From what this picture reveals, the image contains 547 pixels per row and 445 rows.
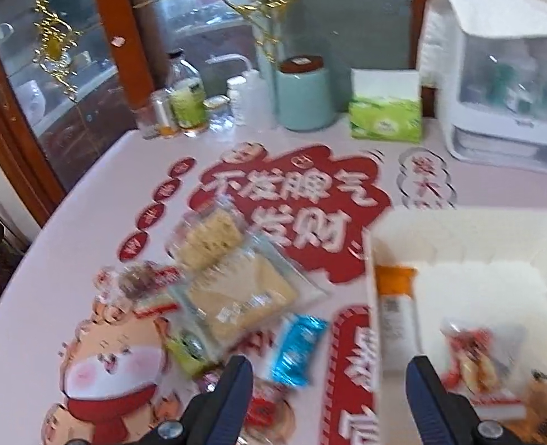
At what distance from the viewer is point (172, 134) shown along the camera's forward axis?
739 millimetres

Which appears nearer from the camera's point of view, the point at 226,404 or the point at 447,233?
the point at 226,404

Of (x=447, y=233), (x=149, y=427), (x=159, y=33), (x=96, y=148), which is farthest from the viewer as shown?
(x=96, y=148)

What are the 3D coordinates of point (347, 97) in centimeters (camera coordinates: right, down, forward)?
(14.7, -26.9, 67.8)

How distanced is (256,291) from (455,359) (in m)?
0.213

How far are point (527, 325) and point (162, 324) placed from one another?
1.388 feet

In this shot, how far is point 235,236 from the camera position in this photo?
430 mm

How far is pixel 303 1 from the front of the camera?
56.7cm

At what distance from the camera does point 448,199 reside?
1.460 feet

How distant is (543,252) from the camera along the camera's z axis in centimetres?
31.2

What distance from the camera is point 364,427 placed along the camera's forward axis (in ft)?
0.840

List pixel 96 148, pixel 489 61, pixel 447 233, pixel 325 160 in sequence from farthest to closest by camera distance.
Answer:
1. pixel 96 148
2. pixel 325 160
3. pixel 489 61
4. pixel 447 233

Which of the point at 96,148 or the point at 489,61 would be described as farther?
the point at 96,148

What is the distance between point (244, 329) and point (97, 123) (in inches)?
65.10

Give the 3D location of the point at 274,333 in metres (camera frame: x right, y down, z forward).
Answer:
(0.000, 0.116, 0.347)

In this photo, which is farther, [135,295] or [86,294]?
[86,294]

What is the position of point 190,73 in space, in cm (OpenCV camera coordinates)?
(-18.2, -31.3, 65.6)

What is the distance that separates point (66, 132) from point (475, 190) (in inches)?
63.60

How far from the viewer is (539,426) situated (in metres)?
0.176

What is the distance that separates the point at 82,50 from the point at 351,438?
40.86 inches

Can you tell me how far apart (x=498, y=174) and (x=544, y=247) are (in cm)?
20.1

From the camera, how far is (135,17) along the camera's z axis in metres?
0.636

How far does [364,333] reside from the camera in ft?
1.068
